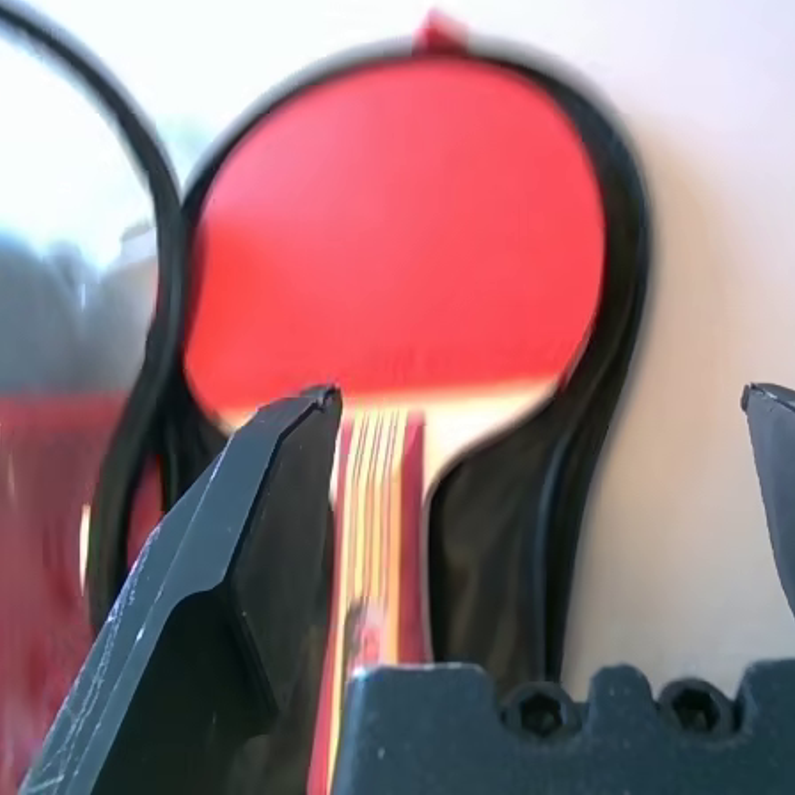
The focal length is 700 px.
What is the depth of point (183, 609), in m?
0.076
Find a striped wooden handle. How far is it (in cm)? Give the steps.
Position in the image: (380, 527)
Edges: (335, 600), (425, 608)
Size in the image = √((425 − 335)² + (608 − 600)²) = 90 px
Physical size ≈ 2.4 cm
Depth = focal length × physical size / size in the image = 700 × 2.4 / 90 = 18.7 cm
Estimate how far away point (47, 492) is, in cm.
20.6
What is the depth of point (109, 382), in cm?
23.3
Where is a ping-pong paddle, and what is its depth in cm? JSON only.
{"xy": [400, 231], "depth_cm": 23.3}
